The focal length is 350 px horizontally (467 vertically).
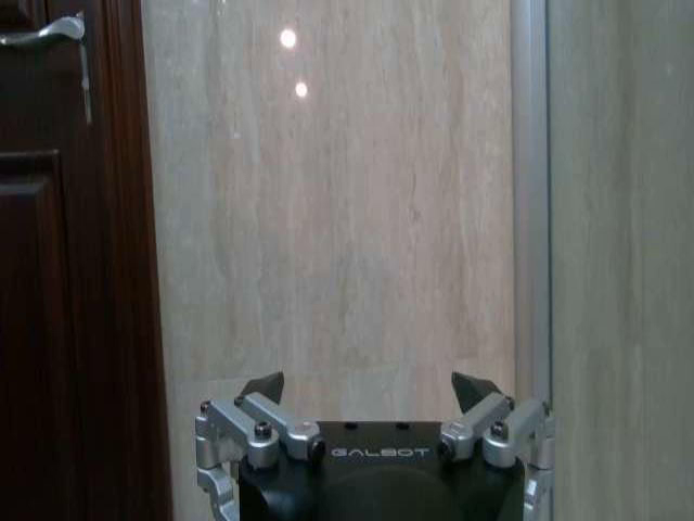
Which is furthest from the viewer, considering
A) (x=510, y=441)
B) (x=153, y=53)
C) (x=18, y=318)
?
(x=18, y=318)

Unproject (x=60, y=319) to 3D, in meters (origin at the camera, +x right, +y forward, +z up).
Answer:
(-0.471, 0.567, -0.065)

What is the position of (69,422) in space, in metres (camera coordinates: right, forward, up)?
(-0.463, 0.576, -0.194)

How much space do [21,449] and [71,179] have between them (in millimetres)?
344

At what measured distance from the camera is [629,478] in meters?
0.53

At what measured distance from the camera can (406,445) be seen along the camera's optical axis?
13.7 centimetres

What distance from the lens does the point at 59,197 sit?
1.826 ft

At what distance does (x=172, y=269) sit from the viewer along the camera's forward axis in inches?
18.77

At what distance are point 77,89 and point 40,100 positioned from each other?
2.28 inches

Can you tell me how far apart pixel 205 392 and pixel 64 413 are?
0.947 feet

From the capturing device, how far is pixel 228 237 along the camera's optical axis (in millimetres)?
479

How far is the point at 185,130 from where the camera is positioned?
47.0cm

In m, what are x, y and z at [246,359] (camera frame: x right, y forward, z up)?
(-0.144, 0.488, -0.097)

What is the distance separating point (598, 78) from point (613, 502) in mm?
477

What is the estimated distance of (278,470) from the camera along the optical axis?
0.410 ft

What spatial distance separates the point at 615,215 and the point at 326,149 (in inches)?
16.93

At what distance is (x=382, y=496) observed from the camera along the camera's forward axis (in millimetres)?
113

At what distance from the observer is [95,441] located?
0.58 meters

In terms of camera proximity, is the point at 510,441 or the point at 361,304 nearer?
the point at 510,441

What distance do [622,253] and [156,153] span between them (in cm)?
67.5

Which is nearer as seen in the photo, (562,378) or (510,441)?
(510,441)

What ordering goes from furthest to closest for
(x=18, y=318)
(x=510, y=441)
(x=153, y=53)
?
(x=18, y=318), (x=153, y=53), (x=510, y=441)
